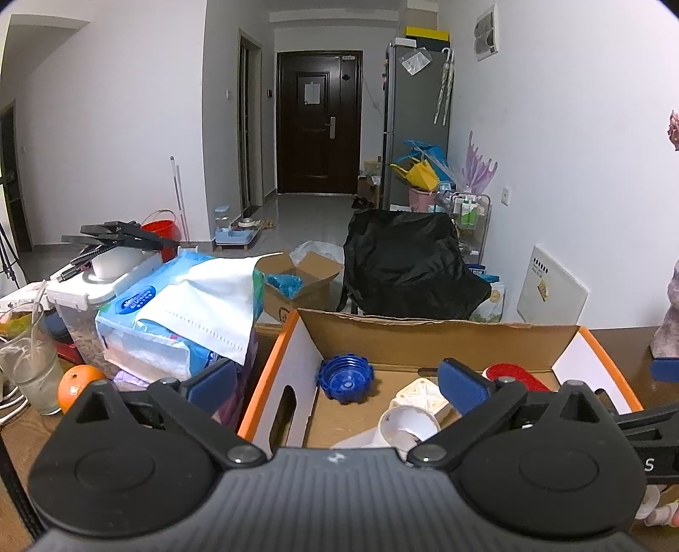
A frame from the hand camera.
Of the pair the point at x=323, y=179 and the point at x=484, y=87, the one farther out is the point at x=323, y=179.
The photo places the blue cap at x=346, y=379 at a depth of one foot.
The distance between the lens and the point at x=529, y=280 is four feet.
The distance of the blue cap at x=346, y=379 from the point at x=484, y=87 is about seven feet.
When the point at x=210, y=229 and the point at x=450, y=182 are compared by distance to the camera, the closer is the point at x=450, y=182.
The point at x=256, y=140 is farther from the camera than the point at x=89, y=188 by four feet.
